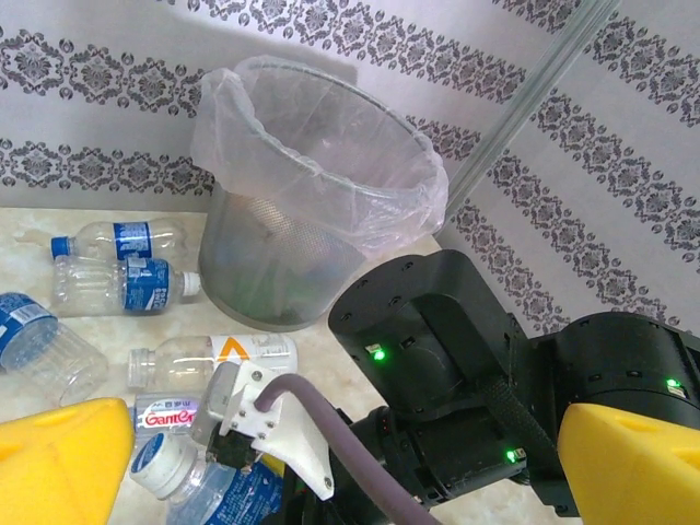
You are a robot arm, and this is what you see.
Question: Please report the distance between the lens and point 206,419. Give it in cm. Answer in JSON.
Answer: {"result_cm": 20.6}

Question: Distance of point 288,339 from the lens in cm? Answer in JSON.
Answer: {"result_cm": 52.8}

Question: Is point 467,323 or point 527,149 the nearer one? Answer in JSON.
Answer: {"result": "point 467,323"}

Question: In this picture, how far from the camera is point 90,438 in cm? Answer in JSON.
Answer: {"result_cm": 7.9}

